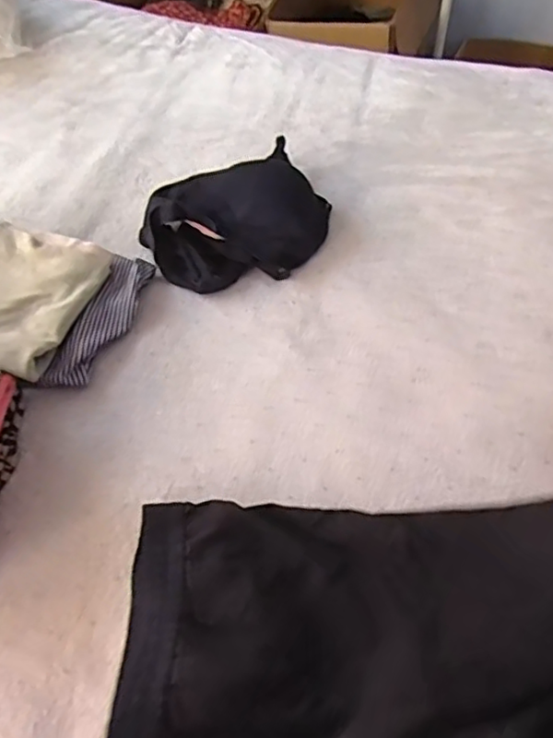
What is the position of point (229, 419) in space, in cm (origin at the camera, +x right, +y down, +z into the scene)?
(-4.5, 4.8, 61.2)

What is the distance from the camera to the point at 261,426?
60.7 centimetres

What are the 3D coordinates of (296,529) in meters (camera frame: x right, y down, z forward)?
(0.017, 0.133, 0.536)

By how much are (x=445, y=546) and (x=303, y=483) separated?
0.445 feet

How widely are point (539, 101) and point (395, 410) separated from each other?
1.717 ft

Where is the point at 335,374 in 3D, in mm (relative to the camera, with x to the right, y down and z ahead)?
(60, 6, 636)

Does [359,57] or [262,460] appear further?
[359,57]

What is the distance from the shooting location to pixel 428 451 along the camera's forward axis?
58.7 centimetres

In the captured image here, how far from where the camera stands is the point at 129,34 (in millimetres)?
966

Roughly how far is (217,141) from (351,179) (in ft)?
0.623

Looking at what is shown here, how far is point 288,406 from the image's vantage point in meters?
0.617

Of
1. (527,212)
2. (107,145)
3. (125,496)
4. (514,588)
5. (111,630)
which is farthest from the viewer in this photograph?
(107,145)

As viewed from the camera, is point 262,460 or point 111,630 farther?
point 262,460

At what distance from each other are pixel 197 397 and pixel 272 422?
0.257 ft

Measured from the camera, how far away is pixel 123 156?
0.817m

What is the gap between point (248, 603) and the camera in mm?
506

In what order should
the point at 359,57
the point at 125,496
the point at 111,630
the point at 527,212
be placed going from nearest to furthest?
the point at 111,630, the point at 125,496, the point at 527,212, the point at 359,57

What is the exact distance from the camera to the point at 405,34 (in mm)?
1369

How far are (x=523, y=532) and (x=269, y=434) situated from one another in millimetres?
235

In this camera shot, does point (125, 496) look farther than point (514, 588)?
Yes

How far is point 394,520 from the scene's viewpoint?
529mm

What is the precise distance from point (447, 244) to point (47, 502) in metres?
0.503

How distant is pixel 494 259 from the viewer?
707mm
